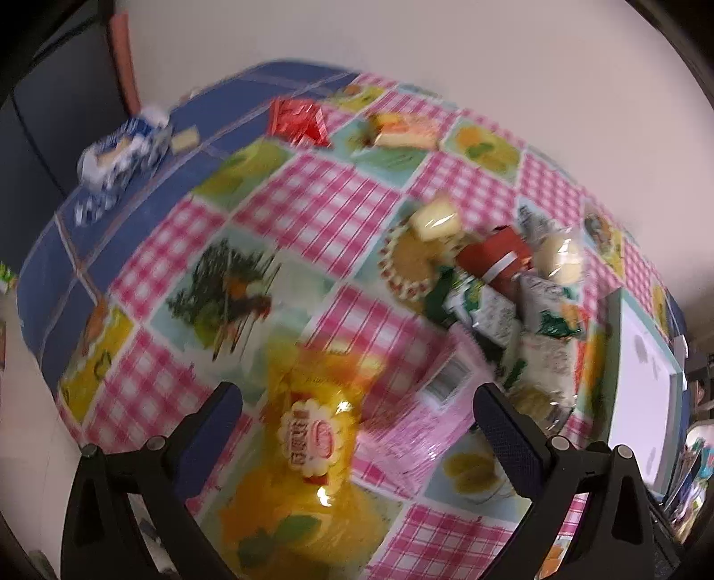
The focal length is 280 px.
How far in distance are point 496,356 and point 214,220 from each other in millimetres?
294

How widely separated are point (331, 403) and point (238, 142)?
34.2cm

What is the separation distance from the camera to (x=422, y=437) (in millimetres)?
168

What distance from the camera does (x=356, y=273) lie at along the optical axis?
24.1 cm

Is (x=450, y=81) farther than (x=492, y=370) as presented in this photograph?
Yes

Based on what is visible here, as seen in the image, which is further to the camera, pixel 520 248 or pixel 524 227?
pixel 524 227

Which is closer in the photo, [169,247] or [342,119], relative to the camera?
[169,247]

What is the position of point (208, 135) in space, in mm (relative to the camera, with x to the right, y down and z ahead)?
(-214, -247, 301)

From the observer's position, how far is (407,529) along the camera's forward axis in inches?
6.31

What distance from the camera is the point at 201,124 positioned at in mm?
313

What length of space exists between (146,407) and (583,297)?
498mm

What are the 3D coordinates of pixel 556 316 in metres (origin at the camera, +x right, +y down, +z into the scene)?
(0.189, 0.011, 0.209)

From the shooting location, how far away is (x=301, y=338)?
0.698ft

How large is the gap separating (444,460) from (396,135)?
0.347 meters

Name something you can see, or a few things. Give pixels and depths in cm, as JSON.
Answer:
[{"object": "crinkly yellow packet", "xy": [308, 442], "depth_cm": 14.7}, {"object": "flat pink wrapper", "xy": [415, 420], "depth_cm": 16.8}]

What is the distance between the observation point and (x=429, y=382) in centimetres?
17.3

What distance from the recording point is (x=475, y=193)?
1.001 ft

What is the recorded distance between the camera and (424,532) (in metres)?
0.160
